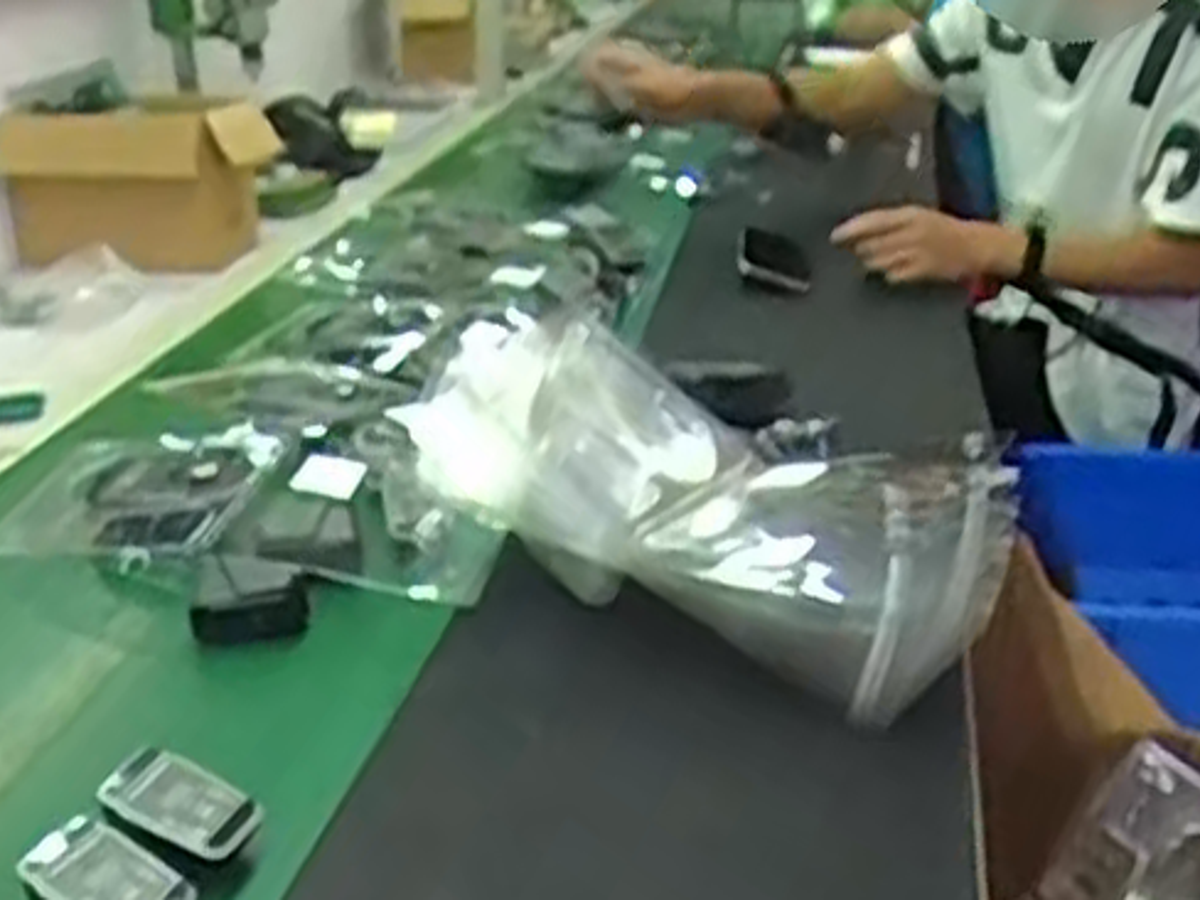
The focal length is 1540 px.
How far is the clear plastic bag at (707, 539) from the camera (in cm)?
93.9
